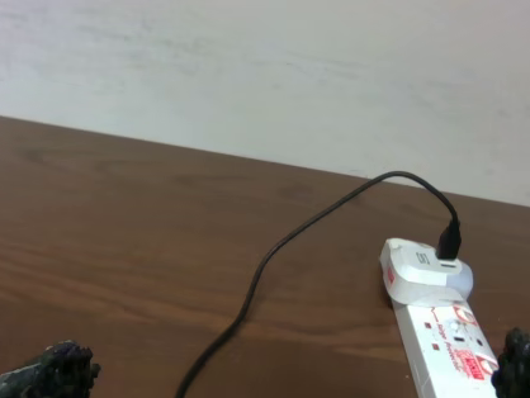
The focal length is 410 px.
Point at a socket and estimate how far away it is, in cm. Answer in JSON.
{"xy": [453, 361], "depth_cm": 29.6}
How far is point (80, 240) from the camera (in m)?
0.387
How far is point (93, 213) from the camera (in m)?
0.427
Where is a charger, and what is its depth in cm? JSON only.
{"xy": [424, 273], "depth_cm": 33.6}
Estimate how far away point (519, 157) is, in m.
0.601
